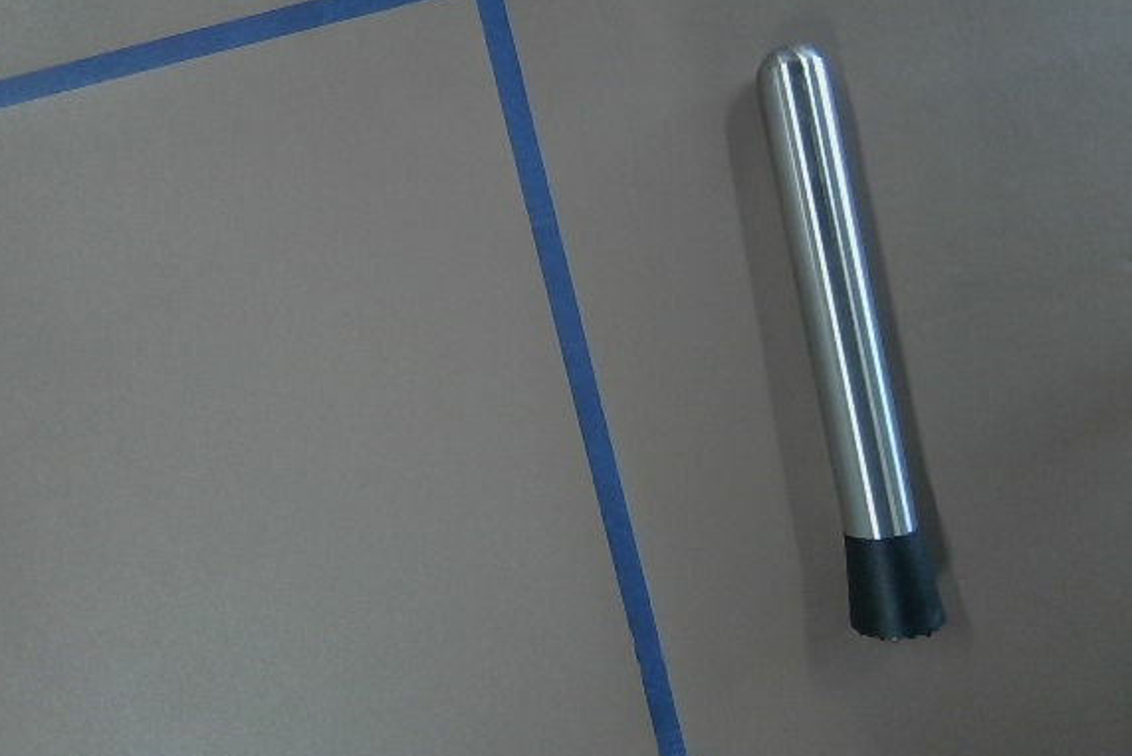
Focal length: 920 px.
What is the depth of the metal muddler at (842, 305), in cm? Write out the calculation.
Actual size ≈ 21.0 cm
Edge pixels: (798, 45), (900, 636)
Size in the image = √((900 - 798)² + (636 - 45)²) = 600 px
Distance = focal length · actual size / size in the image = 920 · 21.0 / 600 = 32.2 cm
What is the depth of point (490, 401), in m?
0.343
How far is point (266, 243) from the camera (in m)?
0.341
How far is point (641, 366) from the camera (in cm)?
34.1
